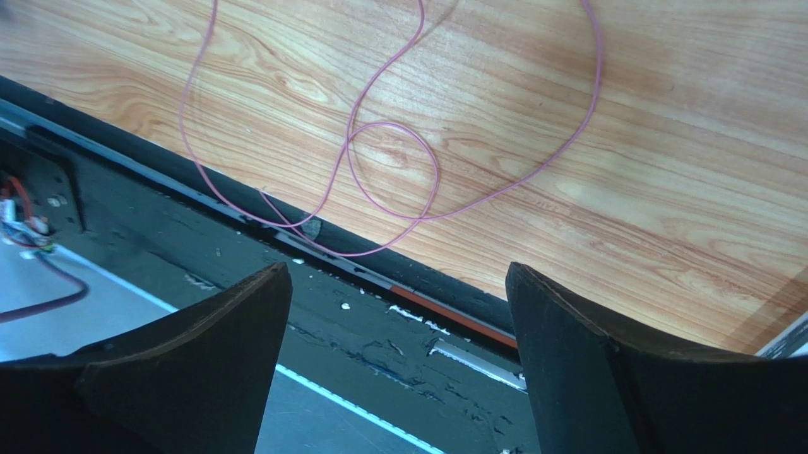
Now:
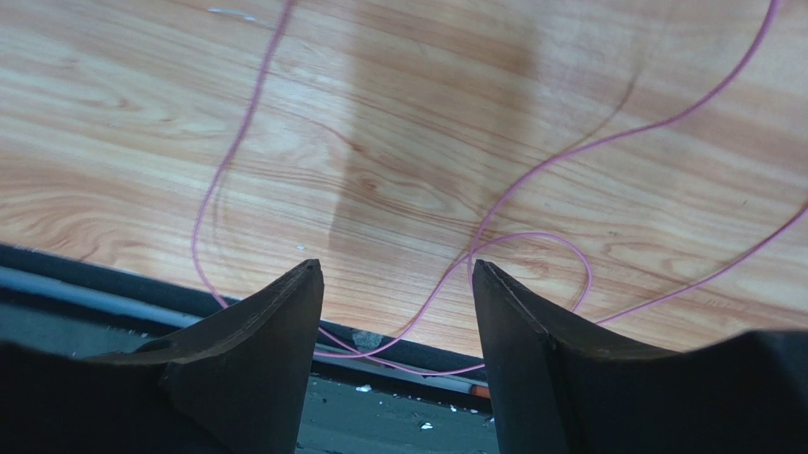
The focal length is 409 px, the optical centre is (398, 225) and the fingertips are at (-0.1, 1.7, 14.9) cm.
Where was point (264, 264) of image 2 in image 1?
[229, 143]
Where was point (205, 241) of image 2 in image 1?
[195, 122]
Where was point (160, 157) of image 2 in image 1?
[169, 58]
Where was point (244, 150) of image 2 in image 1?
[210, 53]
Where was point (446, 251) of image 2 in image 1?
[335, 138]
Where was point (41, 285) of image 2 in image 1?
[116, 156]
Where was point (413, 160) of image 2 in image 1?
[305, 62]
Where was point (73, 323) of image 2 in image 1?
[135, 184]
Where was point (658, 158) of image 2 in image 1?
[464, 61]
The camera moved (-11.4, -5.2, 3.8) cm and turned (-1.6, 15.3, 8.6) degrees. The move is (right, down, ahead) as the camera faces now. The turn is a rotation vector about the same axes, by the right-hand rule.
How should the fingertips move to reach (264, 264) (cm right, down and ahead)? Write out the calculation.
Match in image 1: (229, 143)
Lens distortion: small
Without the rotation = (229, 143) rotated by (1.6, -15.3, -8.6) degrees = (66, 156)
Shift in x = 66 − 264 = -198 px
Pixels from centre = 66 − 398 = -332 px
Depth = (focal length × move right − pixels from centre × move ahead) ÷ shift = (409 × (-11.4) − (-332) × 3.8) ÷ (-198) = (-4662.6 − (-1261.6)) ÷ (-198) = -3401 ÷ (-198) = 17.2 cm
Right of the camera = (x − centre x) × depth ÷ focal length = (264 − 398) × 17.2 ÷ 409 = -5.6 cm
Down from the camera = (y − centre y) × depth ÷ focal length = (264 − 225) × 17.2 ÷ 409 = 1.6 cm
Offset = (right, down, depth) − fingertips = (-5.6, 1.6, 17.2) − (-0.1, 1.7, 14.9) = (-5.5, -0.1, 2.3) cm
Between the fingers? no
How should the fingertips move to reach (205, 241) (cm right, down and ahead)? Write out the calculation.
Match in image 1: (195, 122)
Lens distortion: small
Without the rotation = (195, 122) rotated by (1.6, -15.3, -8.6) degrees = (13, 135)
Shift in x = 13 − 205 = -192 px
Pixels from centre = 13 − 398 = -385 px
Depth = (focal length × move right − pixels from centre × move ahead) ÷ shift = (409 × (-11.4) − (-385) × 3.8) ÷ (-192) = (-4662.6 − (-1463)) ÷ (-192) = -3199.6 ÷ (-192) = 16.7 cm
Right of the camera = (x − centre x) × depth ÷ focal length = (205 − 398) × 16.7 ÷ 409 = -7.9 cm
Down from the camera = (y − centre y) × depth ÷ focal length = (241 − 225) × 16.7 ÷ 409 = 0.7 cm
Offset = (right, down, depth) − fingertips = (-7.9, 0.7, 16.7) − (-0.1, 1.7, 14.9) = (-7.8, -1.0, 1.8) cm
Between the fingers? no
